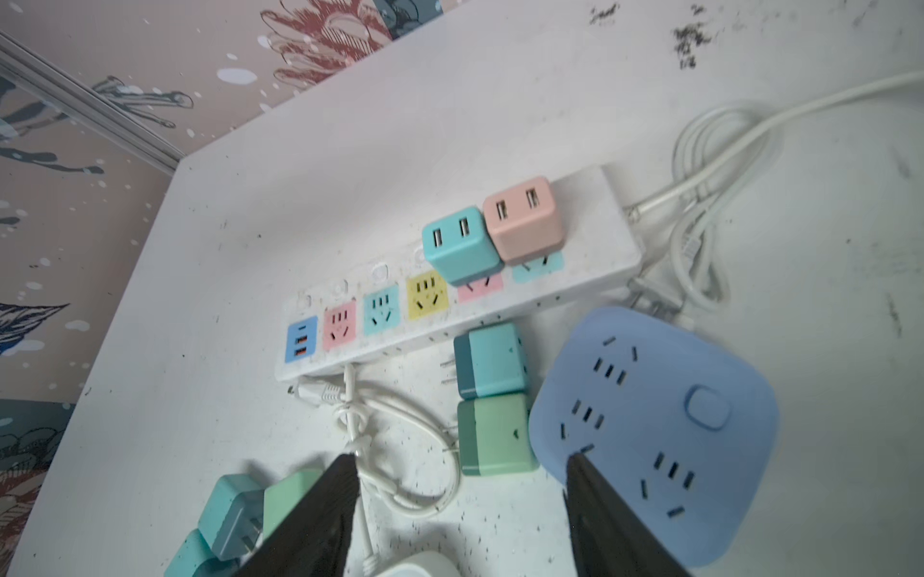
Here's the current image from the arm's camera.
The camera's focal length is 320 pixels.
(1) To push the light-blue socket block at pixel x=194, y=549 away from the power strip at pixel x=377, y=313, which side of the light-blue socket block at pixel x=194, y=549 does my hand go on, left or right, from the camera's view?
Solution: right
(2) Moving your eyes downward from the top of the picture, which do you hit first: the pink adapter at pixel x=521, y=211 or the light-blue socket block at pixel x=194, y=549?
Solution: the pink adapter
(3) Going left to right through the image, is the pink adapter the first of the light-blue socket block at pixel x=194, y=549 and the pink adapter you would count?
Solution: no
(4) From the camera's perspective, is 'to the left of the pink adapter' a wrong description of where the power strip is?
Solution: no
